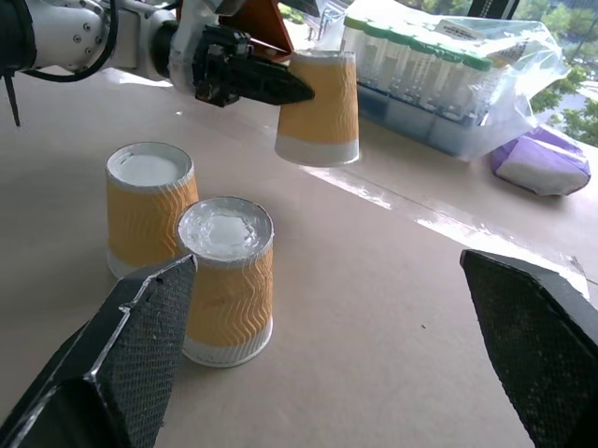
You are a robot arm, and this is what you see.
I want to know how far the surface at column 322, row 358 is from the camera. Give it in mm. The surface at column 322, row 358 sits about 244 mm away.
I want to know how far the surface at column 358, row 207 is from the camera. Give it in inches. Around 14.9 in.
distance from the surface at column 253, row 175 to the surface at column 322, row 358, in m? 0.213 m or so.
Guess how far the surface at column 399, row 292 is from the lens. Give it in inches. The depth is 11.8 in.
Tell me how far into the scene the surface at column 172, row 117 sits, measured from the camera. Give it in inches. Roughly 18.1 in from the viewpoint.
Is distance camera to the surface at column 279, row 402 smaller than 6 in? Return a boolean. false
